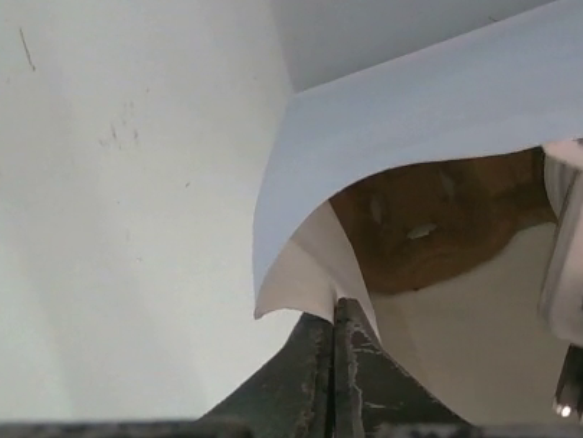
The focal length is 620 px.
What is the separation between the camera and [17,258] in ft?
1.383

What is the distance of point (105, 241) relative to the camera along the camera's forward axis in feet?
1.357

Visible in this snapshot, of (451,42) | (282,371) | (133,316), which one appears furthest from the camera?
(133,316)

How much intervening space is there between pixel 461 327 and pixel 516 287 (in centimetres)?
4.4

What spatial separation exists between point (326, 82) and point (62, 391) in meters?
0.279

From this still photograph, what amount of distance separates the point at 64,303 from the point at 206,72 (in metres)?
0.182

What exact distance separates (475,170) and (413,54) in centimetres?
8.0

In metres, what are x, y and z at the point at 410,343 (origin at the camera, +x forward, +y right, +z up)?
(0.401, 0.079, -0.082)

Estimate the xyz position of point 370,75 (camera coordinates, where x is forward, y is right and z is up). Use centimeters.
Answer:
(37.1, 4.8, 8.6)

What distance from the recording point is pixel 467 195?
376mm

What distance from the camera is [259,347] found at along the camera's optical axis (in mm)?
422

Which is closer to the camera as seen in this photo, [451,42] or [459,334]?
[451,42]

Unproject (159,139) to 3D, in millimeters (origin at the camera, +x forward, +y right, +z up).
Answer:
(395, -81, 49)

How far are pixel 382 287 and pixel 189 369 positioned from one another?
0.480 feet

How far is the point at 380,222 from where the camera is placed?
0.386 meters

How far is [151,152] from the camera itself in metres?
0.397

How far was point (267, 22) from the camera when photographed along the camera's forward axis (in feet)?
1.224

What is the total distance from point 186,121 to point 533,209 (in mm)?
221

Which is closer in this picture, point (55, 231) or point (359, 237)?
point (359, 237)

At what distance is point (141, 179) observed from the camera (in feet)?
1.318

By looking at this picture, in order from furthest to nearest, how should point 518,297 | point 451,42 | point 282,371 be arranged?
1. point 518,297
2. point 451,42
3. point 282,371

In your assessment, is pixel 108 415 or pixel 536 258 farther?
pixel 108 415

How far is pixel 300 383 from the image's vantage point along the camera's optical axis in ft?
0.296
